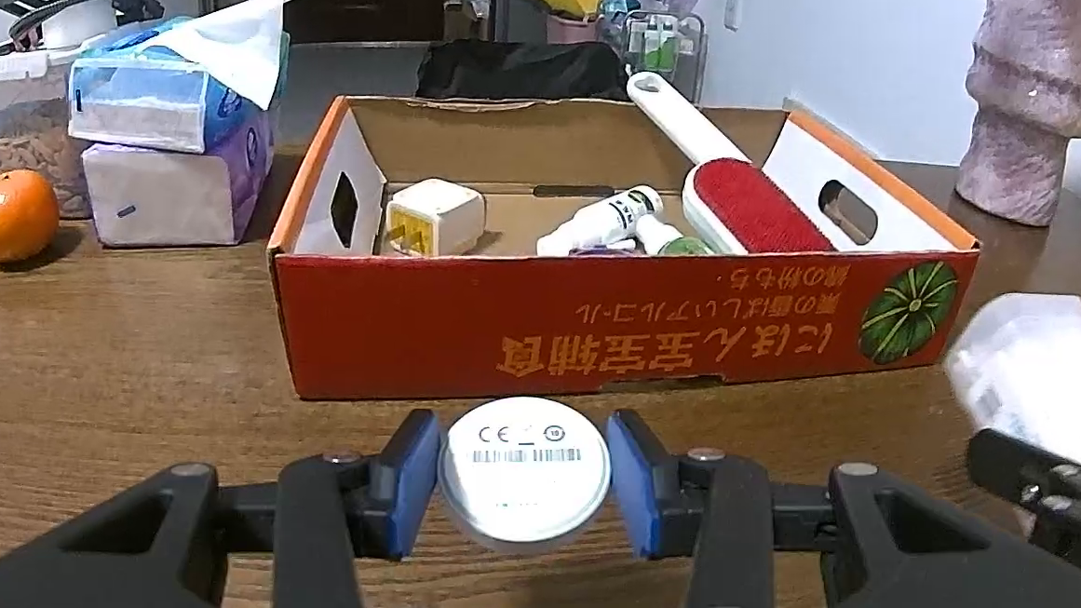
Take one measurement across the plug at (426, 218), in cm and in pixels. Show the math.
Real size ≈ 5.9 cm
Opposite edges: (385, 218), (485, 218)
Apparent size = 485 - 385 = 100 px
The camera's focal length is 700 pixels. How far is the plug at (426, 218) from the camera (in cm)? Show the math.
Depth = focal length * real size / apparent size = 700 * 5.9 / 100 = 41.3 cm
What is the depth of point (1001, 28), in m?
0.479
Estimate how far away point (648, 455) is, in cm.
11.5
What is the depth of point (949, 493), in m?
0.244
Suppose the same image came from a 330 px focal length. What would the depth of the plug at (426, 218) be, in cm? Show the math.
Depth = focal length * real size / apparent size = 330 * 5.9 / 100 = 19.5 cm
